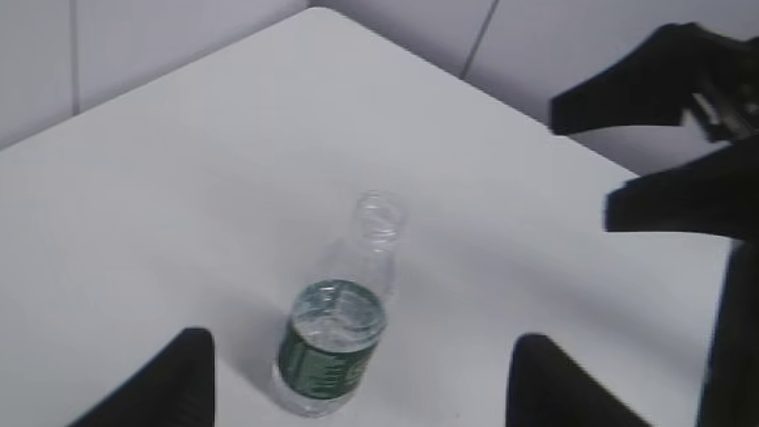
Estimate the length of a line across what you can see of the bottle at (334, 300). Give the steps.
True size: about 5.6 cm
Opposite edges: (306, 287), (385, 324)
Size in pixels = sqrt((385 - 306)^2 + (324 - 287)^2) = 87 px
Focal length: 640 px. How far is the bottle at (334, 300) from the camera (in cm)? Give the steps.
Depth = focal length * true size / size in pixels = 640 * 5.6 / 87 = 41.2 cm
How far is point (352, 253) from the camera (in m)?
0.370
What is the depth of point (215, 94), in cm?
67.6
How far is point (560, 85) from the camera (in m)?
0.816
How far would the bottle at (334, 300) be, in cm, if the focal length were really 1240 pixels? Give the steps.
Depth = focal length * true size / size in pixels = 1240 * 5.6 / 87 = 79.8 cm
